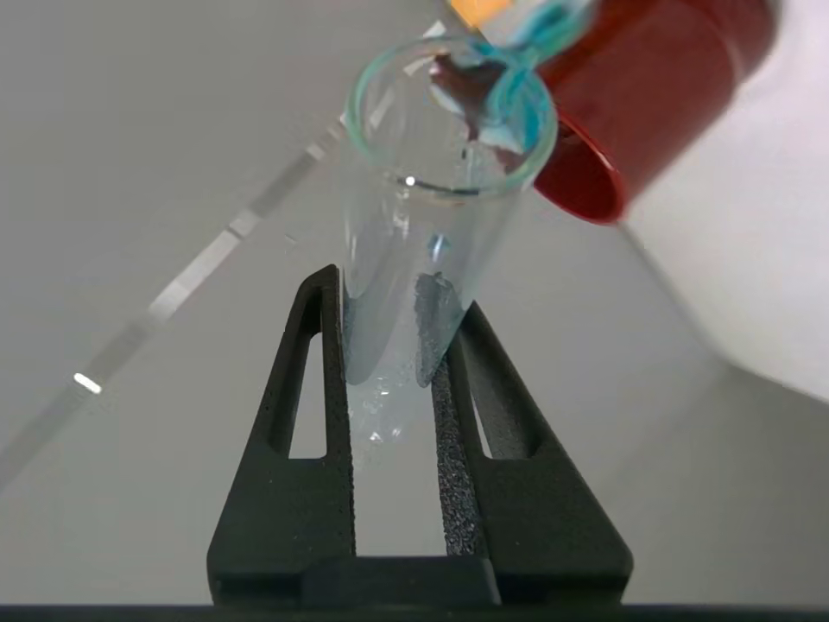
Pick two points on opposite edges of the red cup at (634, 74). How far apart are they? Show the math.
Real size ≈ 6.2 cm
Edge pixels: (588, 32), (699, 134)
Size in pixels = sqrt((699 - 588)^2 + (134 - 32)^2) = 151 px
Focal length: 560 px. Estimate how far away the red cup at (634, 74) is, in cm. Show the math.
Depth = focal length * real size / size in pixels = 560 * 6.2 / 151 = 23.0 cm
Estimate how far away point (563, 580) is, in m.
0.065
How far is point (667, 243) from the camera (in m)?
0.419
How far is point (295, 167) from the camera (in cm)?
40.7
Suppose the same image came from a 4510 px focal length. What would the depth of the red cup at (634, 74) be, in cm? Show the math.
Depth = focal length * real size / size in pixels = 4510 * 6.2 / 151 = 185.2 cm
